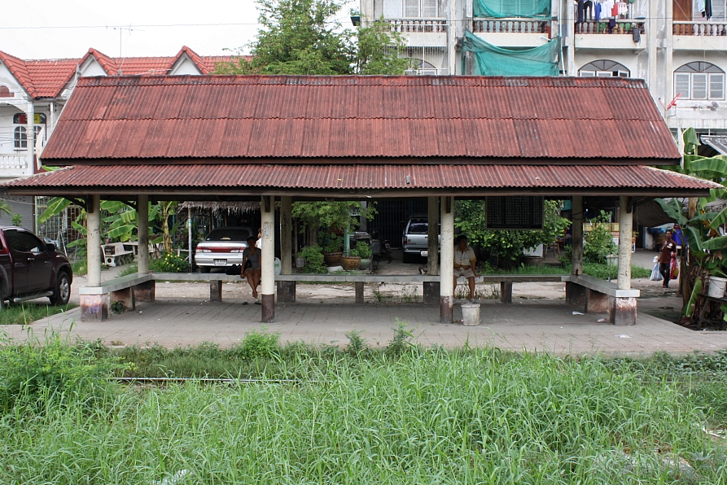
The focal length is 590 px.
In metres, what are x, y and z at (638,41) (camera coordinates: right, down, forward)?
(11.48, -8.37, 24.68)

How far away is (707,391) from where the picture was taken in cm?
697

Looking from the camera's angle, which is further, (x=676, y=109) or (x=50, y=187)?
(x=676, y=109)

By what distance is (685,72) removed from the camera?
25.7 metres

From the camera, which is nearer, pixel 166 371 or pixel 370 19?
pixel 166 371

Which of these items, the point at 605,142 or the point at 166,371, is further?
the point at 605,142

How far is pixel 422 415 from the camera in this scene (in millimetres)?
5443

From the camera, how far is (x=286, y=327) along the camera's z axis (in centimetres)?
1101

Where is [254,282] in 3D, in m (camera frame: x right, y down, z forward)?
(-2.69, 0.99, 14.59)

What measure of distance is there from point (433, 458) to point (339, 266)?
15.7m

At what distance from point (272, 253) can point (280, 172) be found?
1.50 m

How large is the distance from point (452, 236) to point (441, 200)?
2.32 feet

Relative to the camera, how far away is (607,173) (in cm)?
1081

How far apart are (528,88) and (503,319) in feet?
16.6

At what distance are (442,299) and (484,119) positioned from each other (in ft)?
12.7

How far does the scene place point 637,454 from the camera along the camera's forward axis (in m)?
4.88

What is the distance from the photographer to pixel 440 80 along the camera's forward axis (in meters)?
13.0

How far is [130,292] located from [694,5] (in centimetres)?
2583

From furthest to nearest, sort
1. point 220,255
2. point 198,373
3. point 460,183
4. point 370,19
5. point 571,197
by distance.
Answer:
point 370,19 > point 220,255 > point 571,197 > point 460,183 > point 198,373

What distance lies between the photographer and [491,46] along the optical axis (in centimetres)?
2357

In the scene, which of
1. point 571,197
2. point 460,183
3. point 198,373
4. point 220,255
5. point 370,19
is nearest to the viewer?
point 198,373

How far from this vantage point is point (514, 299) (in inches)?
622

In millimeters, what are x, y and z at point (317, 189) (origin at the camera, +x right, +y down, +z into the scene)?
(-785, -918, 10170)
